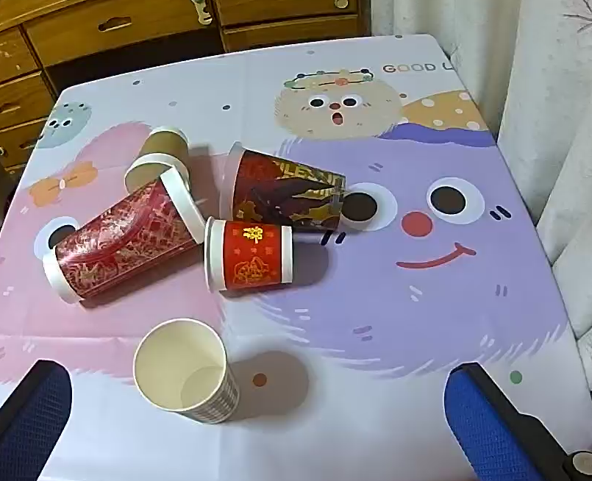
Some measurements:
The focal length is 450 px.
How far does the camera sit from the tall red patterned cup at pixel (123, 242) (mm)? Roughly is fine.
roughly 482 mm
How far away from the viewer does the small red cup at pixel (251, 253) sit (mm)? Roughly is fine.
roughly 464 mm
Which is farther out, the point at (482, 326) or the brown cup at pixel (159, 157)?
the brown cup at pixel (159, 157)
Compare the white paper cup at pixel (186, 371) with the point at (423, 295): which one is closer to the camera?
the white paper cup at pixel (186, 371)
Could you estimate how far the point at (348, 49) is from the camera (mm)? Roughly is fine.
roughly 803 mm
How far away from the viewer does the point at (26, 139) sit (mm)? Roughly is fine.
roughly 1422 mm
